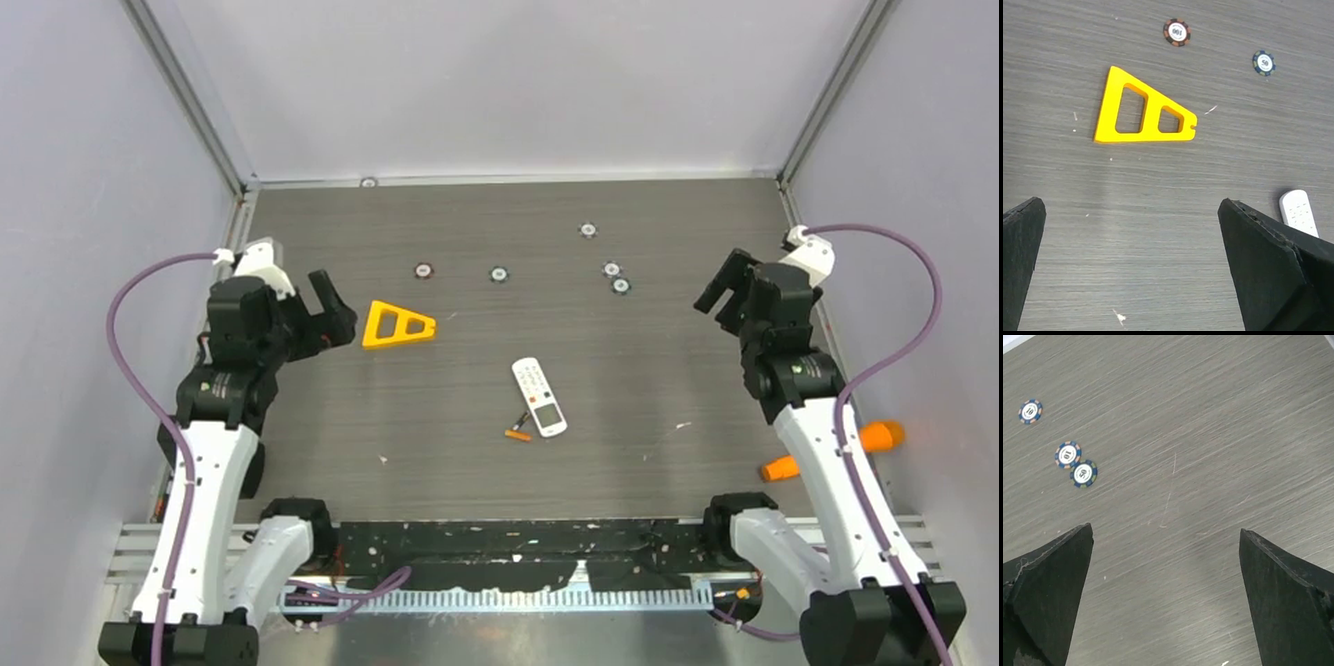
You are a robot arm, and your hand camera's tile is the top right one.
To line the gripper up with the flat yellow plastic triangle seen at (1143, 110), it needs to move 5 millimetres to the right.
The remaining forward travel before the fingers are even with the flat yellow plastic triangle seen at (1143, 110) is 221 millimetres.
